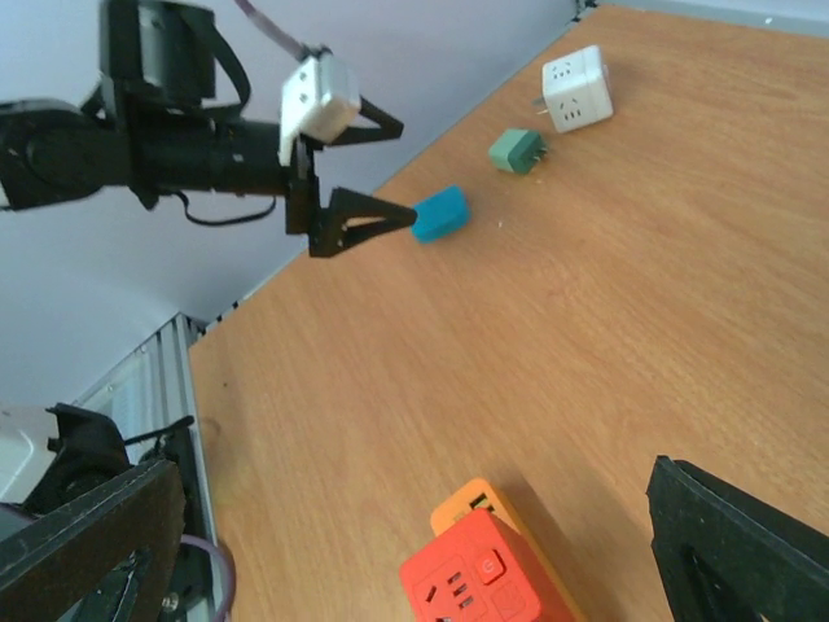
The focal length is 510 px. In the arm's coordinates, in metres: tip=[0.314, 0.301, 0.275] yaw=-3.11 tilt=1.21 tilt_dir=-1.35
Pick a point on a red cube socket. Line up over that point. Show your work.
Red cube socket: at (479, 573)
Going straight down, the gripper lands: below the picture
Offset right in the picture ≈ -0.052 m
Offset up in the picture ≈ 0.026 m
Picture right, in the arm's axes = (cos(yaw), sin(yaw)) = (cos(-3.11), sin(-3.11)) = (-1.000, -0.032)
Picture up, in the arm's axes = (-sin(yaw), cos(yaw)) = (0.032, -1.000)
Move = offset right · picture right + offset up · picture up = -0.052 · (-1.000, -0.032) + 0.026 · (0.032, -1.000) = (0.053, -0.024) m
Goal = tip + move = (0.314, 0.301) + (0.053, -0.024) = (0.367, 0.277) m
Distance to move = √(0.053² + (-0.024)²) = 0.058 m
Lined up already (within 0.02 m)? 0.058 ≥ 0.02, so no
